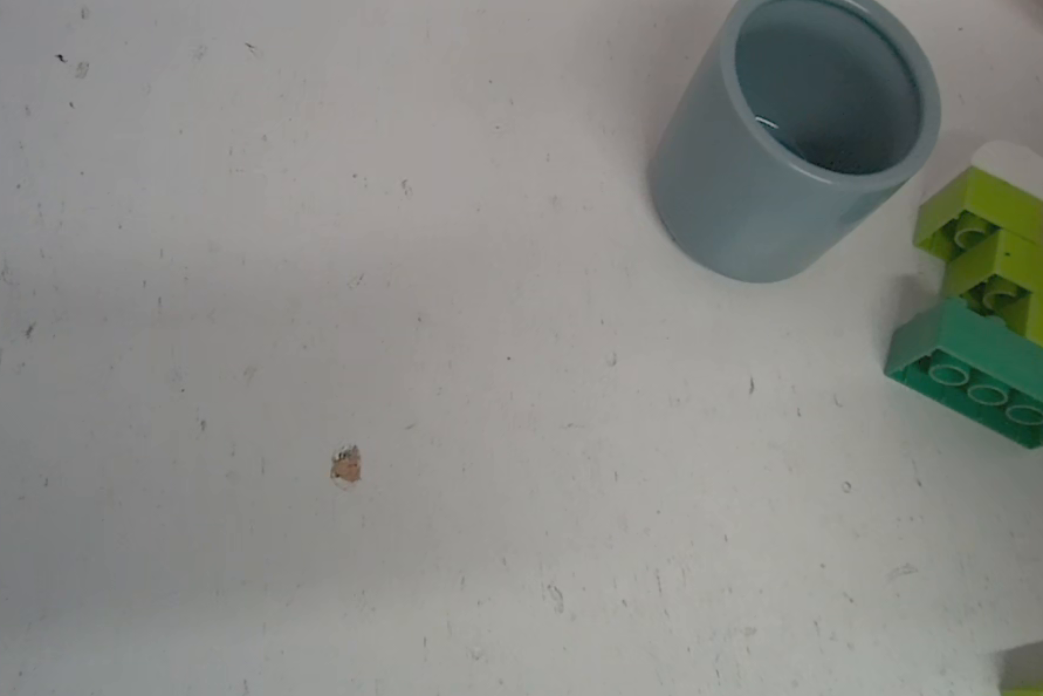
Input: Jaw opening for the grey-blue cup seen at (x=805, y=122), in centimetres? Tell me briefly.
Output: The grey-blue cup seen at (x=805, y=122) is roughly 7.0 centimetres across.
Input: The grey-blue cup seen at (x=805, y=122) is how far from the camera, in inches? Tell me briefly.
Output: The grey-blue cup seen at (x=805, y=122) has a depth from the camera of 11.8 inches.
